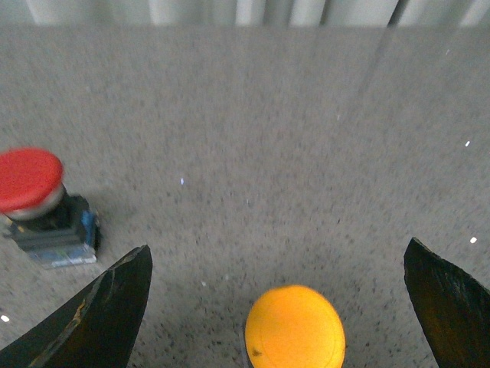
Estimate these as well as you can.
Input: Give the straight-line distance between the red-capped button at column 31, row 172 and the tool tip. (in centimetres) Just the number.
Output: 11.8
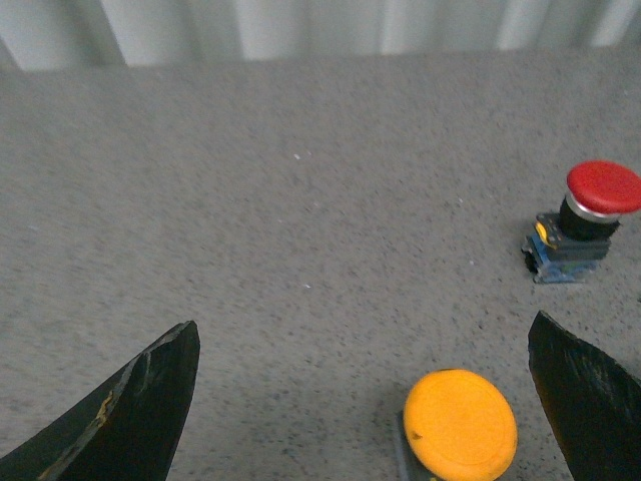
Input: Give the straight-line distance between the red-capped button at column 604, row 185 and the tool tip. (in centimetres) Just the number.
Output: 18.0
